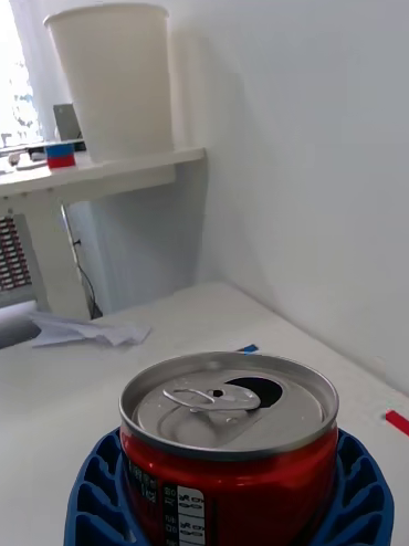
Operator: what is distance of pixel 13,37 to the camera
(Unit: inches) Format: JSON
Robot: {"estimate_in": 84}
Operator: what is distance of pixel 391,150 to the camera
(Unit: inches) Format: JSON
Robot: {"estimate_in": 17}
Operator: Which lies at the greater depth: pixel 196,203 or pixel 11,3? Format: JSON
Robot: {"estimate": "pixel 11,3"}
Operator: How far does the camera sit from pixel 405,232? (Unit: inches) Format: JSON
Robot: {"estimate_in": 17}
